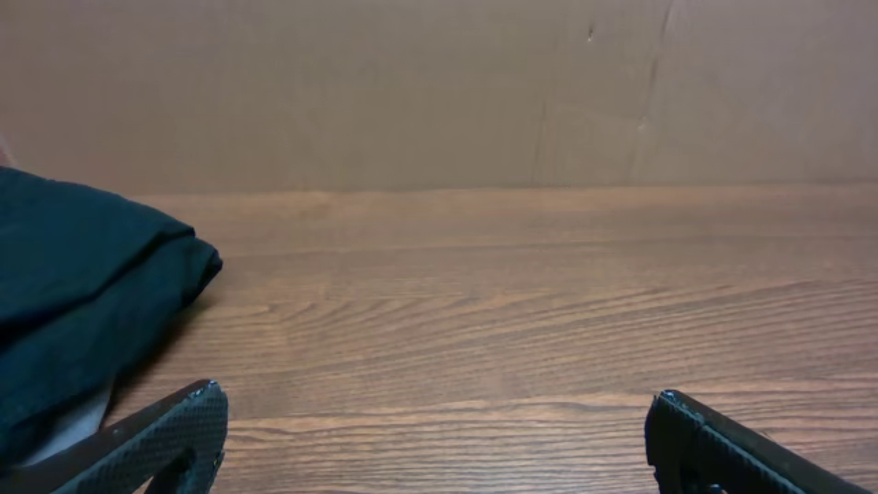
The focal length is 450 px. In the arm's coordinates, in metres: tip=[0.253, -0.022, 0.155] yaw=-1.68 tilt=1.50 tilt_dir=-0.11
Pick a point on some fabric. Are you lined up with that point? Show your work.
Fabric: pixel (107, 265)
Spot straight below the gripper: below the image
Offset right in the image ~ -0.218 m
Offset up in the image ~ 0.179 m
Image right, in the arm's axes = (cos(yaw), sin(yaw)) = (cos(-1.68), sin(-1.68)) = (-0.109, -0.994)
Image up, in the arm's axes = (-sin(yaw), cos(yaw)) = (0.994, -0.109)
Move = offset right * image right + offset up * image up = -0.218 * (-0.109, -0.994) + 0.179 * (0.994, -0.109) = (0.202, 0.197) m
New position = tip + move = (0.253, -0.022) + (0.202, 0.197) = (0.455, 0.175) m
Length of the move = sqrt(0.202**2 + 0.197**2) = 0.282 m
Lined up (within 0.02 m)? 0.282 >= 0.02, so no
